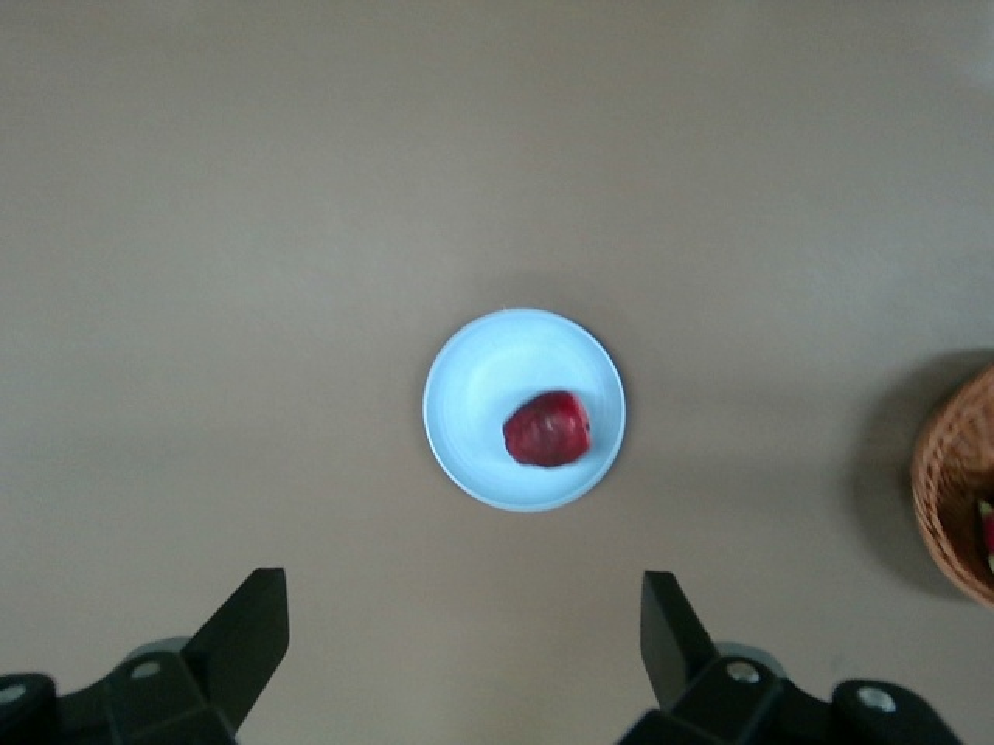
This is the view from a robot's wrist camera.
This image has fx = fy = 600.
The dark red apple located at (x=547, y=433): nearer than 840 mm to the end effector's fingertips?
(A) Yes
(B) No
(A)
